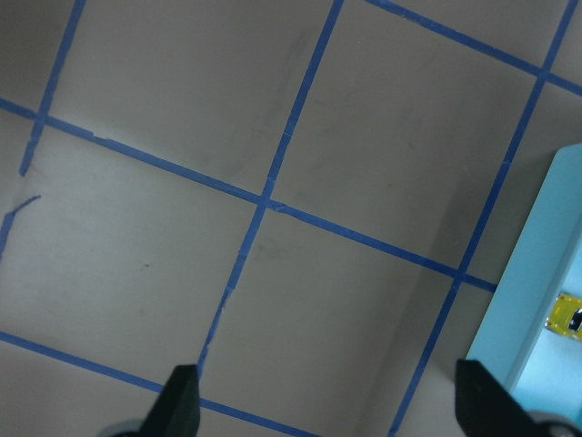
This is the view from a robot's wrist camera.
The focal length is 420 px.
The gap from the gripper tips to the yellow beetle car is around 429 mm.
